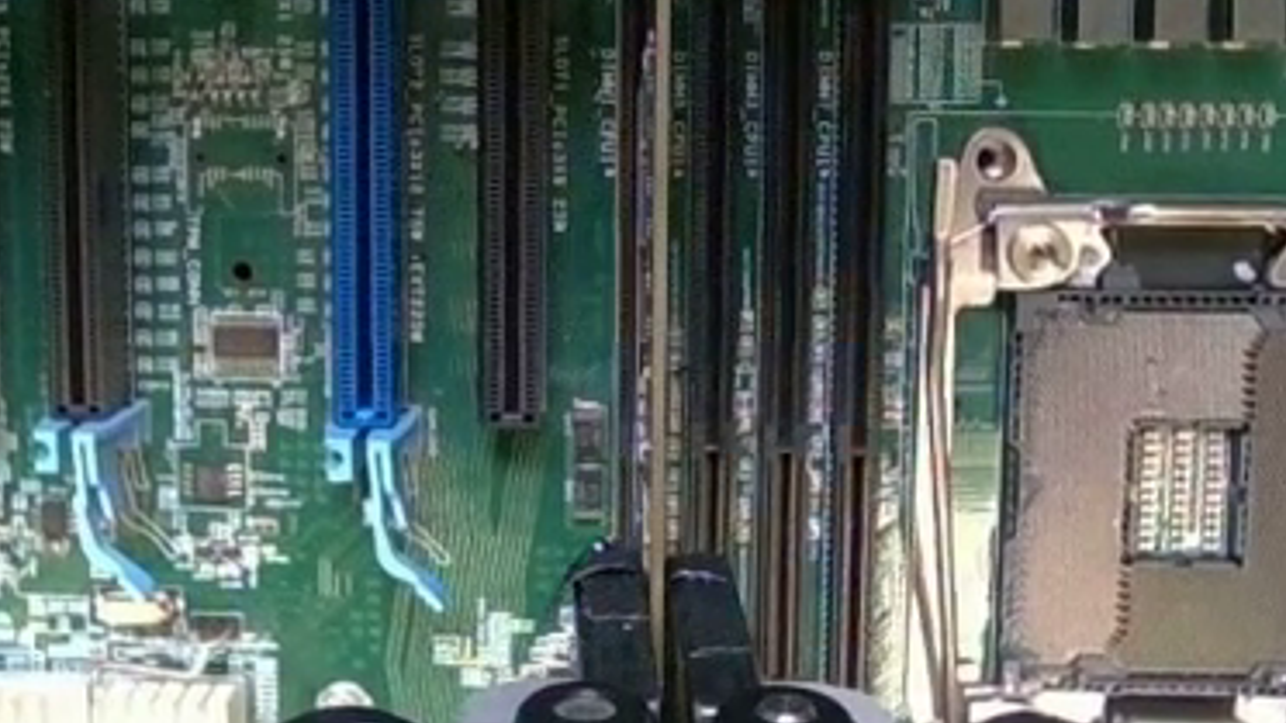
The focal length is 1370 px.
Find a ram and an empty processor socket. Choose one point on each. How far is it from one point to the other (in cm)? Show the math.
Ram: at (658, 209), depth ≈ 19.0 cm
Empty processor socket: at (1190, 472), depth ≈ 19.2 cm
Offset across the image ≈ 8.5 cm
Depth offset = 19.2 - 19.0 = 0.2 cm
Distance = sqrt(offset across the image^2 + depth offset^2) = sqrt(8.5^2 + 0.2^2) = 8.5 cm
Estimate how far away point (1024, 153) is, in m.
0.19
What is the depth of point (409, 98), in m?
0.19
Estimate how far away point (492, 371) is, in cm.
19.3
